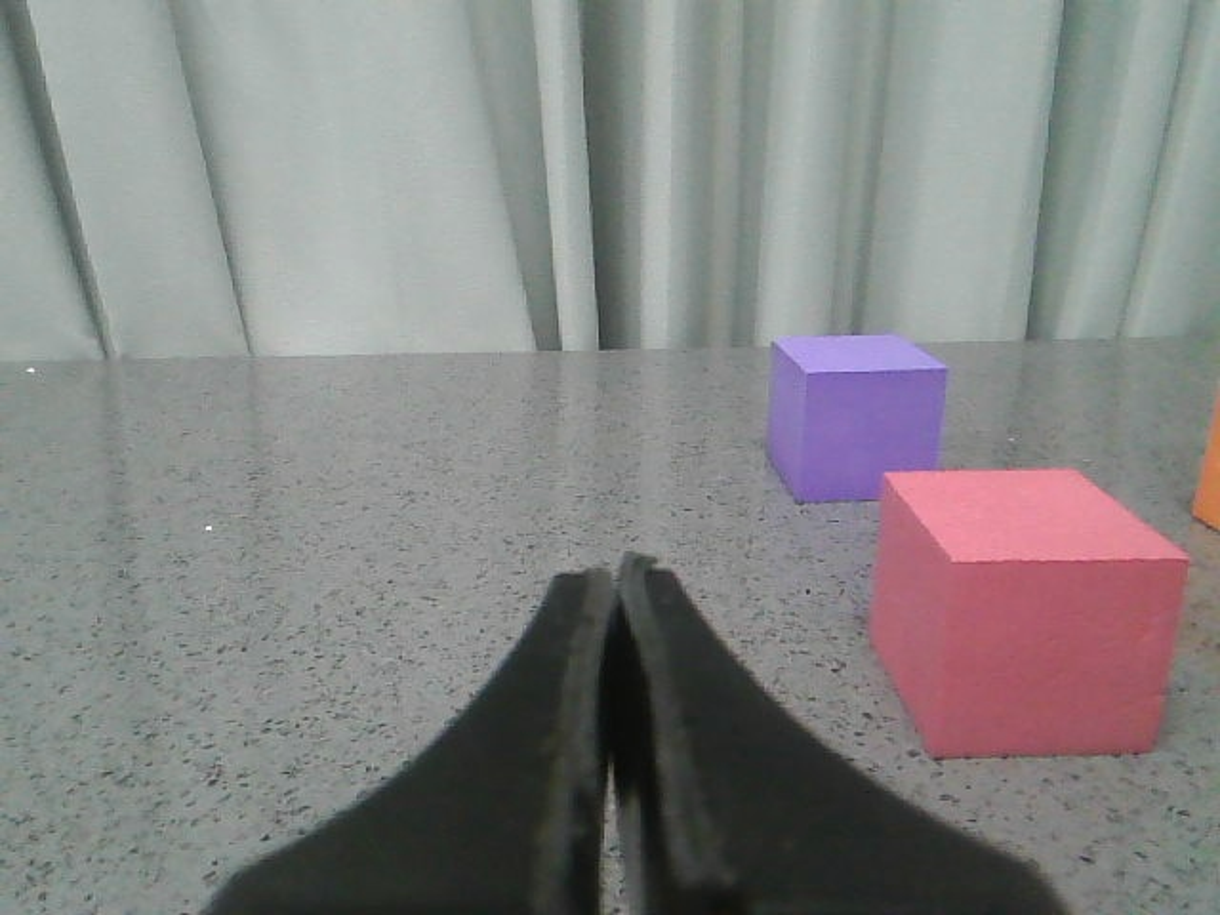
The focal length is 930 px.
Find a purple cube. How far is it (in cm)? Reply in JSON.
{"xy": [858, 401], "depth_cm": 39.3}
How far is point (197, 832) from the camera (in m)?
0.229
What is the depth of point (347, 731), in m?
0.264
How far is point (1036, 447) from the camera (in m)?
0.471
